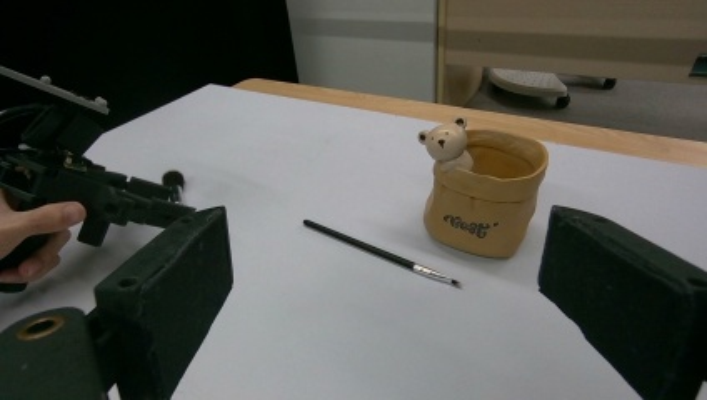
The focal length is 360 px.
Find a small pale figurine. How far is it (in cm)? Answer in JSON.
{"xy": [442, 139], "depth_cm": 24.0}
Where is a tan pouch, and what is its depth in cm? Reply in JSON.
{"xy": [482, 200], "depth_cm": 24.8}
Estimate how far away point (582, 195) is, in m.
0.326
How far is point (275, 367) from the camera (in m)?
0.231
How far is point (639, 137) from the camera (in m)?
0.421
